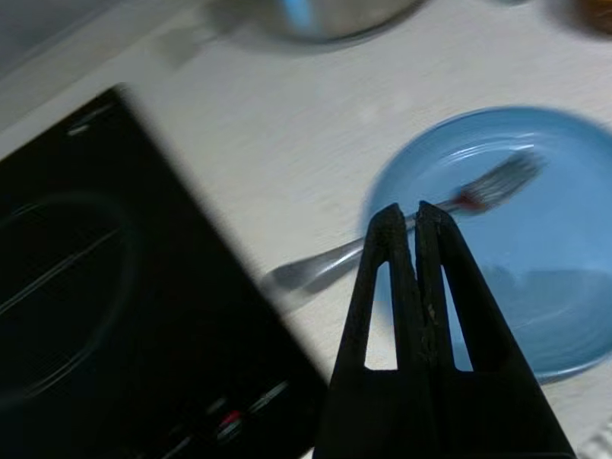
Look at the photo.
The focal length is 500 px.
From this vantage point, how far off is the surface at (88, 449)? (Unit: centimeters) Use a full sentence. The estimated depth of the surface at (88, 449) from the camera is 34.8 cm.
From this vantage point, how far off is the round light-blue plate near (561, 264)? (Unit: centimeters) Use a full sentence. The estimated depth of the round light-blue plate near (561, 264) from the camera is 30.6 cm.
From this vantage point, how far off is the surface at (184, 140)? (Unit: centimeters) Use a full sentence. The estimated depth of the surface at (184, 140) from the camera is 48.4 cm.
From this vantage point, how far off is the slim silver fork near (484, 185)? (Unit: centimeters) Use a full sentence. The estimated depth of the slim silver fork near (484, 185) from the camera is 35.4 cm.
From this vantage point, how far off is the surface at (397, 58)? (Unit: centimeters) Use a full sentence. The estimated depth of the surface at (397, 58) from the camera is 46.3 cm.
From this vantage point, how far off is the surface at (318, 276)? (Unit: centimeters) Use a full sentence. The estimated depth of the surface at (318, 276) from the camera is 36.4 cm.
